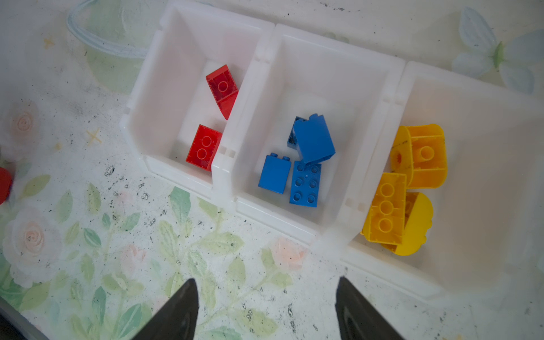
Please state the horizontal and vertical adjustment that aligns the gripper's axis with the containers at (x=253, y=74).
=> Shift 0.015 metres to the left and 0.089 metres up.
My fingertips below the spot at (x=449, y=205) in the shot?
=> Yes.
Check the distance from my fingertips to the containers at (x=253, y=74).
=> Close to 0.165 metres.
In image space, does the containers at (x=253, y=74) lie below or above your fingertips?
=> The containers at (x=253, y=74) appears above the fingertips in the 2D image.
